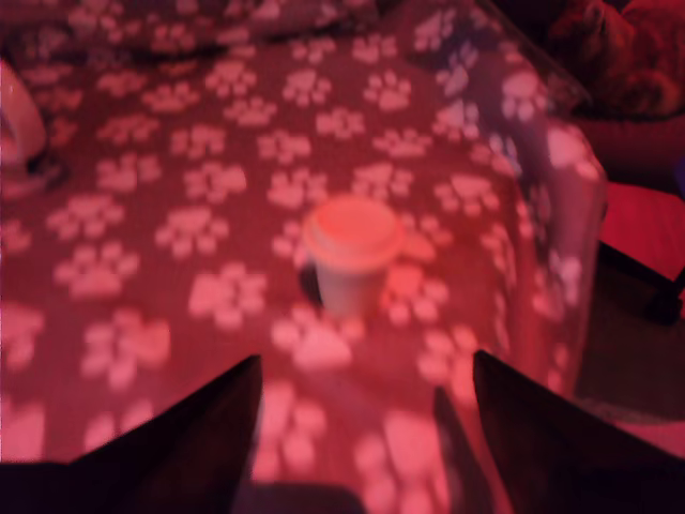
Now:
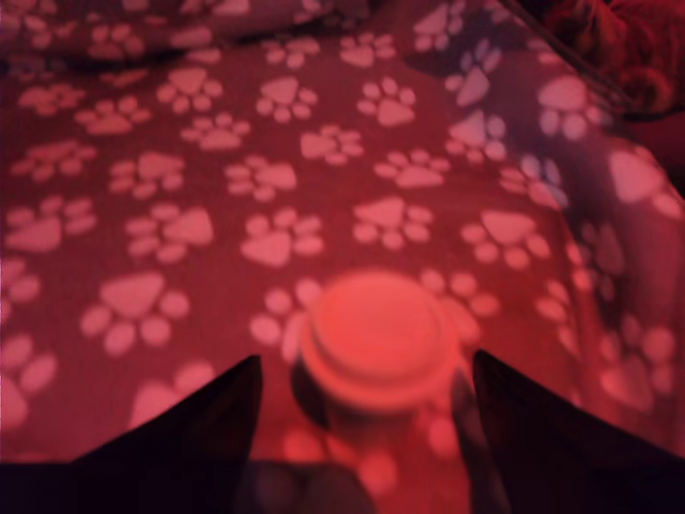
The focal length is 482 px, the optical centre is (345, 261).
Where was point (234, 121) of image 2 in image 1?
[265, 103]
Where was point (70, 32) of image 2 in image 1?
[136, 30]
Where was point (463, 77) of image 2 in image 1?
[450, 72]
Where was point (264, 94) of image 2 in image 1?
[289, 83]
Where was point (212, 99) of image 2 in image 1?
[248, 86]
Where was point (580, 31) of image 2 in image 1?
[589, 34]
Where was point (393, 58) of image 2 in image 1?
[395, 56]
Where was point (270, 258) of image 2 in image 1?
[288, 202]
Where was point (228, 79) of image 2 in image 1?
[261, 71]
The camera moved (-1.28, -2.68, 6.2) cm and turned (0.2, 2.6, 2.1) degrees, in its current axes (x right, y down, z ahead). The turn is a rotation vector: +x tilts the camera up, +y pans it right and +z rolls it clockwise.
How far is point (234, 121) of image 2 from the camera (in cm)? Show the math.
In image 1: (265, 103)
Lens distortion: small
Without the rotation = (265, 103) rotated by (-0.2, -2.6, -2.1) degrees = (237, 107)
Shift in y = 107 − 121 = -14 px
Pixels from centre = 107 − 261 = -154 px
Depth = (focal length × move down − pixels from centre × move ahead) ÷ shift = (482 × (-2.68) − (-154) × 6.2) ÷ (-14) = (-1291.76 − (-954.8)) ÷ (-14) = -336.96 ÷ (-14) = 24.1 cm
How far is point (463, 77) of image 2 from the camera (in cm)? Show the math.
In image 1: (450, 72)
Lens distortion: small
Without the rotation = (450, 72) rotated by (-0.2, -2.6, -2.1) degrees = (420, 72)
Shift in x = 420 − 463 = -43 px
Pixels from centre = 420 − 345 = 75 px
Depth = (focal length × move right − pixels from centre × move ahead) ÷ shift = (482 × (-1.28) − 75 × 6.2) ÷ (-43) = (-616.96 − 465) ÷ (-43) = -1081.96 ÷ (-43) = 25.2 cm
